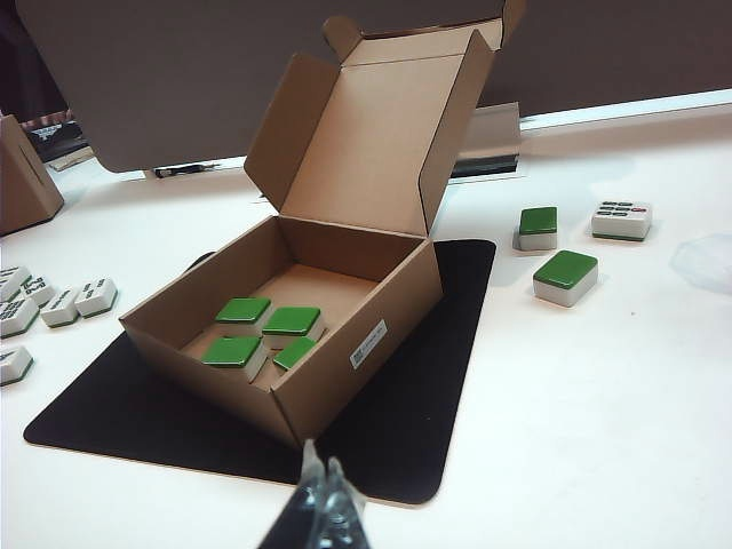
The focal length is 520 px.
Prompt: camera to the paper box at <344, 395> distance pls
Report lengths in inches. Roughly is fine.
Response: Looking through the camera, the paper box at <344, 395> is about 15 in away.

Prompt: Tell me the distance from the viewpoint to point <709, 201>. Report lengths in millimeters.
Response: Measured from the camera, point <709, 201> is 486 mm away.

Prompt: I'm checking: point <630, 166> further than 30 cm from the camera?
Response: yes

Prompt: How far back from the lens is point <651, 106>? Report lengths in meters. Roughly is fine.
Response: The z-distance from the camera to point <651, 106> is 0.69 m.

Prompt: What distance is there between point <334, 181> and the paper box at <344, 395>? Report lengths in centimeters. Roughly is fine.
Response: The direct distance between point <334, 181> and the paper box at <344, 395> works out to 23 cm.

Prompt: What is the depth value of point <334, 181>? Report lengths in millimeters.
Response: Point <334, 181> lies at roughly 517 mm from the camera.

